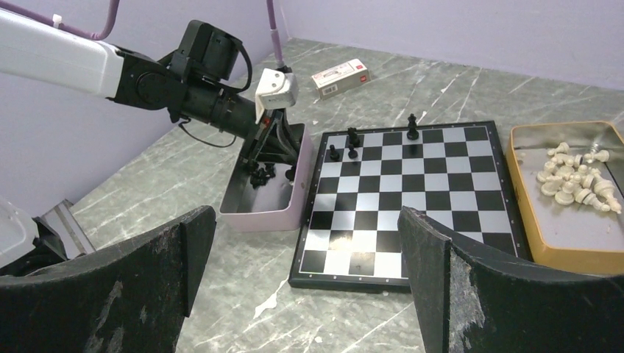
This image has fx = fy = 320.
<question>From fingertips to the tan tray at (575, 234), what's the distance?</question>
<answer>15.1 inches</answer>
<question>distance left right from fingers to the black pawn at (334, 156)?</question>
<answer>right: 1.3 inches</answer>
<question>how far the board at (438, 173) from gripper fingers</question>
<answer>14.2 inches</answer>
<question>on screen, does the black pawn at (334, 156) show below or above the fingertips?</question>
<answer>above</answer>
